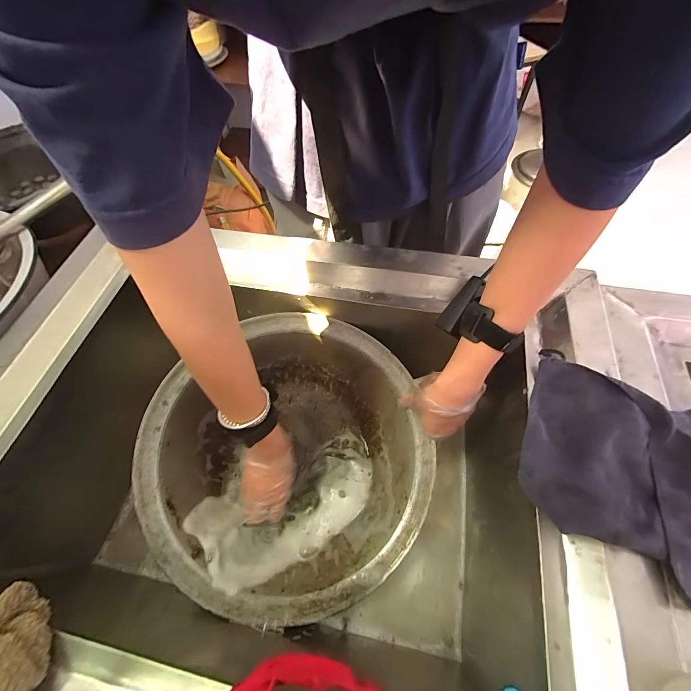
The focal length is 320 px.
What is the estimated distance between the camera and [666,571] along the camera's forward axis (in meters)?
0.251

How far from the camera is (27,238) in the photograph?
1.526ft

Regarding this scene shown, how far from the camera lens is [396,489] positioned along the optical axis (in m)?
0.469

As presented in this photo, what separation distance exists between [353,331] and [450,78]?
0.999 feet

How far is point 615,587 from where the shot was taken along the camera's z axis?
0.825 feet

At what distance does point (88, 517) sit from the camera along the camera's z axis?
452 millimetres

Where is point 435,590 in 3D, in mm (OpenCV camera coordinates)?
(124, 339, 447)

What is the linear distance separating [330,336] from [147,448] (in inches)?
10.76

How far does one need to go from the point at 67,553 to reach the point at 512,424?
0.590 metres

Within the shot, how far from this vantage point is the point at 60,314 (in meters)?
0.414

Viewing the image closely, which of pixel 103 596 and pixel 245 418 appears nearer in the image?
pixel 245 418

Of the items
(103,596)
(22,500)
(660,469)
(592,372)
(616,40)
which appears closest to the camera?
(616,40)

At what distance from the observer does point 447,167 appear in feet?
1.377

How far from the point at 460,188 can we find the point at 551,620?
47.3 cm

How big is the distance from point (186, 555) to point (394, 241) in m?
0.533

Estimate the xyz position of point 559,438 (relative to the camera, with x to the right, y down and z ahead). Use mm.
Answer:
(201, 88, 305)

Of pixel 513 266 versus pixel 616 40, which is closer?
pixel 616 40

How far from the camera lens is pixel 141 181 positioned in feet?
0.587

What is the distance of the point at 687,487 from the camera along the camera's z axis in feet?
0.861

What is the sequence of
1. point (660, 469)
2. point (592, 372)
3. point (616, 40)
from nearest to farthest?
point (616, 40) → point (660, 469) → point (592, 372)

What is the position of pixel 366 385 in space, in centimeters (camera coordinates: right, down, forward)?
(3.3, 6.4, 51.6)

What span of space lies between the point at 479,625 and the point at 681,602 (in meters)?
0.214
